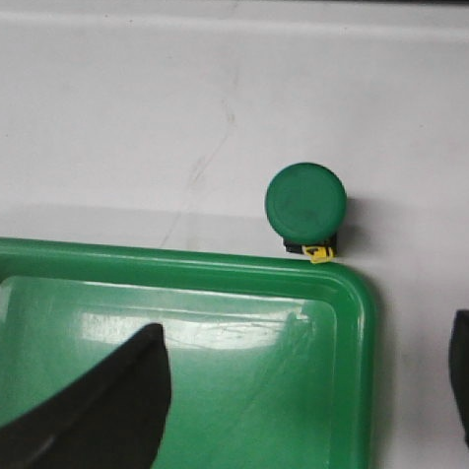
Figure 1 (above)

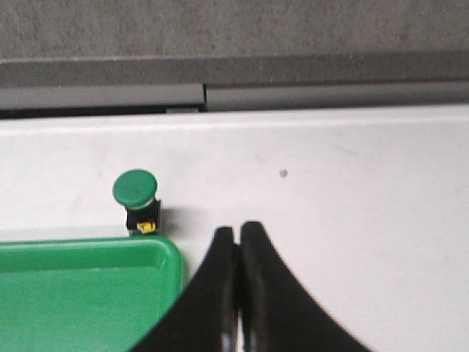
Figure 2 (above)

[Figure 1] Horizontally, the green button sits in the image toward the right.
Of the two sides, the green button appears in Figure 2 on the left.
